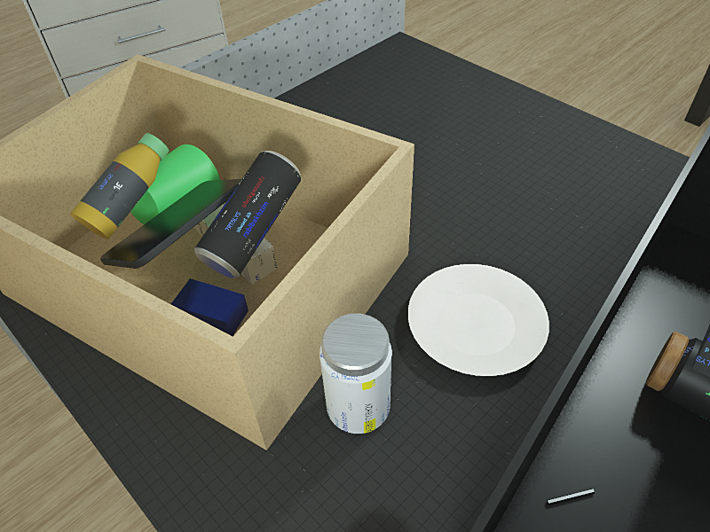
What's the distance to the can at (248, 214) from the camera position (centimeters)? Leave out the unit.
60
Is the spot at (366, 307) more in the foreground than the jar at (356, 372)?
No.
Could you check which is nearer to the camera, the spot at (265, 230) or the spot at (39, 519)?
spot at (265, 230)
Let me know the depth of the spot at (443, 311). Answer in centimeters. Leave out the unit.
68
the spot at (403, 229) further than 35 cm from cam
Yes.
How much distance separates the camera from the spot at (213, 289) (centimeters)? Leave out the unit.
67
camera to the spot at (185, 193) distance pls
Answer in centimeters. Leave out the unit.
68
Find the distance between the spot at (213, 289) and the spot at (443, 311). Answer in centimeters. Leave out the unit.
26
